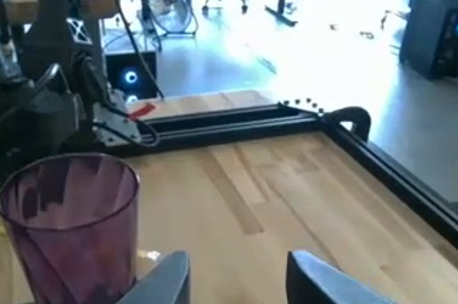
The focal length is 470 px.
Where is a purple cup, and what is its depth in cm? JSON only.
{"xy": [68, 198], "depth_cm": 34.0}
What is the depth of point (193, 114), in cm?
71.9
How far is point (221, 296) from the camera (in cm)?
43.5
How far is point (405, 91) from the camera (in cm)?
300.0
